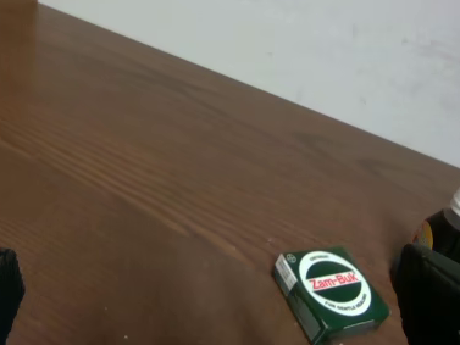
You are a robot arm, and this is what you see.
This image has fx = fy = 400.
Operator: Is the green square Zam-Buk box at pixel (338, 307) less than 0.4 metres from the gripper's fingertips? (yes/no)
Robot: yes
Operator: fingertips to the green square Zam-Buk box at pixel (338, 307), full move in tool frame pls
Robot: right by 0.098 metres, then down by 0.164 metres, then forward by 0.122 metres
